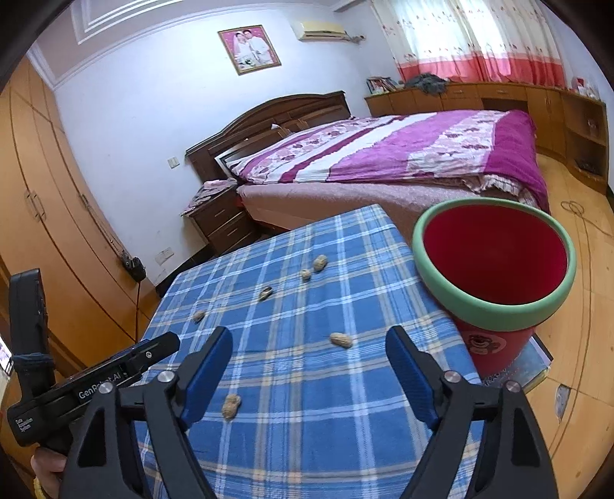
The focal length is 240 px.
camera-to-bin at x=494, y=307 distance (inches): 7.1
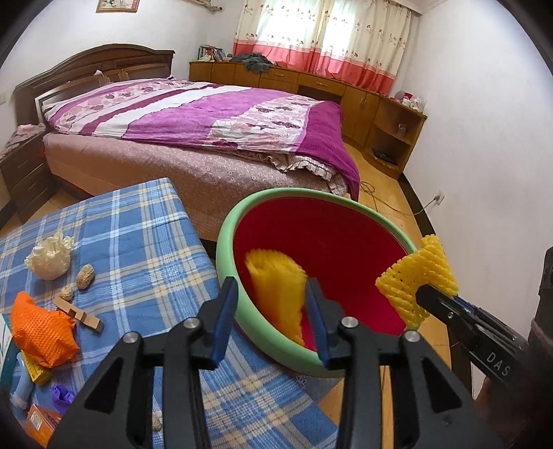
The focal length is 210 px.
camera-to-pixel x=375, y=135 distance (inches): 85.4
